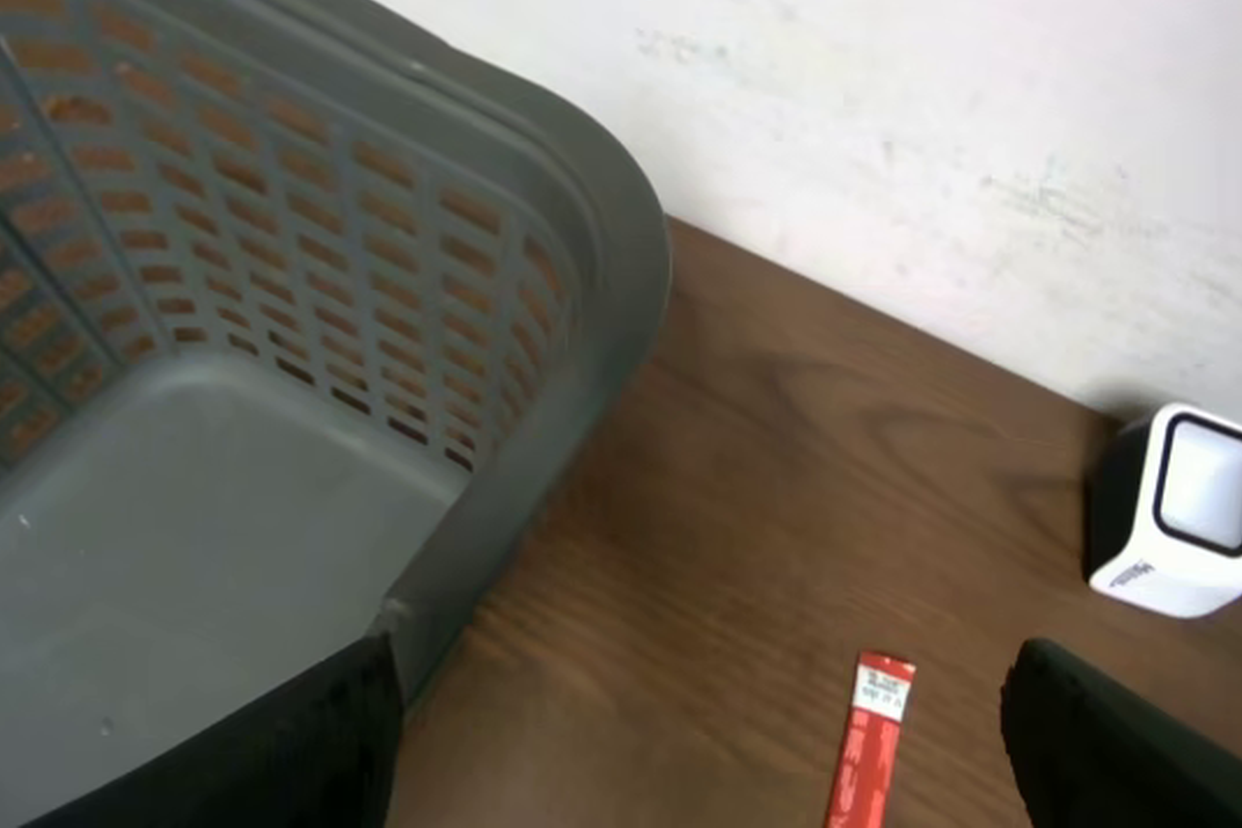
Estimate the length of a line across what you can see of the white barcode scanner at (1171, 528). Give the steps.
Physical size ≈ 14.1 cm
Edge pixels: (1160, 612), (1189, 407)
Size in the image = √((1189 − 1160)² + (612 − 407)²) = 207 px
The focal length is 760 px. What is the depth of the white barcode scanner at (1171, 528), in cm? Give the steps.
Depth = focal length × physical size / size in the image = 760 × 14.1 / 207 = 51.8 cm
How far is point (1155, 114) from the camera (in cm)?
41.5
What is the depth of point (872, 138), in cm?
49.0
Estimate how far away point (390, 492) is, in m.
0.42
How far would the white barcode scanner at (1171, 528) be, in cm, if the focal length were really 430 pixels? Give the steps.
Depth = focal length × physical size / size in the image = 430 × 14.1 / 207 = 29.3 cm
